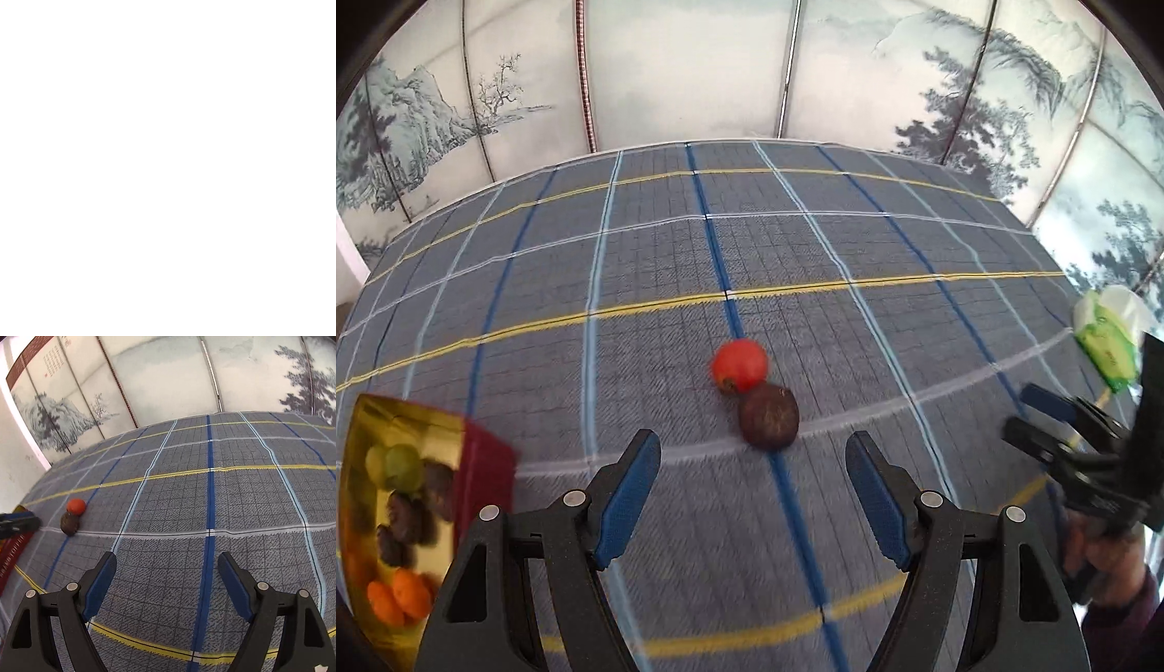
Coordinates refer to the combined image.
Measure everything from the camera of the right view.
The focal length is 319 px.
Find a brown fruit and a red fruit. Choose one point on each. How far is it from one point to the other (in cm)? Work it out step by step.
Brown fruit: at (768, 422), depth ≈ 16.0 cm
Red fruit: at (738, 365), depth ≈ 17.4 cm
Offset in the image plane ≈ 3.3 cm
Depth offset = 17.4 - 16.0 = 1.4 cm
Total distance = sqrt(offset in the image plane^2 + depth offset^2) = sqrt(3.3^2 + 1.4^2) = 3.6 cm
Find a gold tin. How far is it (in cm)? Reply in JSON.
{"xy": [486, 455], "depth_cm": 12.0}
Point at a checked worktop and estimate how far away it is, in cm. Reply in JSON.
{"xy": [854, 249], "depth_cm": 28.4}
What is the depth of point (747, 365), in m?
0.175
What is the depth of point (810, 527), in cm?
15.0
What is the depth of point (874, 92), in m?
0.573
